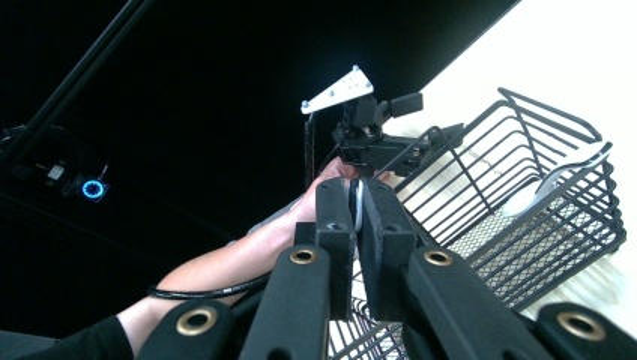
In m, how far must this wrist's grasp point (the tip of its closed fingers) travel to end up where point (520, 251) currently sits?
0.245

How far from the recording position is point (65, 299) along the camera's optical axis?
110.3 centimetres

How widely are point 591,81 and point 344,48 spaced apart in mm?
788

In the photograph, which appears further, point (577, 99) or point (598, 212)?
point (577, 99)

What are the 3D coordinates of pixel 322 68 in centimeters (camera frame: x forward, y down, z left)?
(104.7, -35.8, -1.3)

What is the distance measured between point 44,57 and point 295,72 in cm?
64.2

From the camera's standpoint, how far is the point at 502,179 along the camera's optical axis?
333mm

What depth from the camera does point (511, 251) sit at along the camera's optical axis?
0.959 ft

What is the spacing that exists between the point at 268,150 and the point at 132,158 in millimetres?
436

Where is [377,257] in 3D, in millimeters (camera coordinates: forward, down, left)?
(76, 18, -14)

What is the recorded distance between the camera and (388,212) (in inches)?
3.32

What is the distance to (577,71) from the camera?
1.146ft

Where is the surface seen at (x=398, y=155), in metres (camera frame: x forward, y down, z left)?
(0.309, -0.023, -0.076)

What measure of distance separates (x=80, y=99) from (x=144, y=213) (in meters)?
0.435

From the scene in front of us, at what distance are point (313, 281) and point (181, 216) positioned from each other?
128.4cm

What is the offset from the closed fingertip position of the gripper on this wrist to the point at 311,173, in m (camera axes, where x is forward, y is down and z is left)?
(0.289, -0.015, 0.017)

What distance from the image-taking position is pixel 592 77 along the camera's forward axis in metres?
0.335

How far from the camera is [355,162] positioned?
0.348 m

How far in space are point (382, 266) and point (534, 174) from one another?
0.997 feet

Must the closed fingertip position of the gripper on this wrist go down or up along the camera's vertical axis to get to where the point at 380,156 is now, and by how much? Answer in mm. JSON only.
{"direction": "up", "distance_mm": 30}

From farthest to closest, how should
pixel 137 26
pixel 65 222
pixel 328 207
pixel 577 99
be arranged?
pixel 65 222, pixel 137 26, pixel 577 99, pixel 328 207

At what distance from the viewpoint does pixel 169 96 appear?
0.958 metres

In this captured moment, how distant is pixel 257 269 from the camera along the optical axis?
1.333 feet

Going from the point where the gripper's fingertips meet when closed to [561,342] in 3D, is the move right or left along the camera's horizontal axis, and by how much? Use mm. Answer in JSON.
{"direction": "right", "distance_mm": 28}

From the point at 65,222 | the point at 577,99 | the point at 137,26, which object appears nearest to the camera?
the point at 577,99

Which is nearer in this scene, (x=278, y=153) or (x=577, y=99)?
(x=577, y=99)

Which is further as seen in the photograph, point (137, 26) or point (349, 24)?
point (349, 24)
